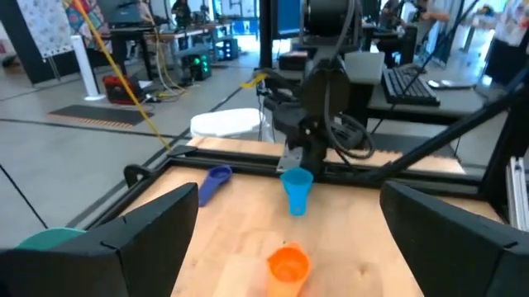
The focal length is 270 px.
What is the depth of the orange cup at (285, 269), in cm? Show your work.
Physical size ≈ 6.0 cm
Edge pixels: (268, 269), (310, 271)
Apparent size = √((310 − 268)² + (271 − 269)²) = 42 px
Distance = focal length × physical size ÷ apparent size = 270 × 6.0 ÷ 42 = 38.6 cm
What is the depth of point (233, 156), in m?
0.70
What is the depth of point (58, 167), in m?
2.39
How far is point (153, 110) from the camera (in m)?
3.69
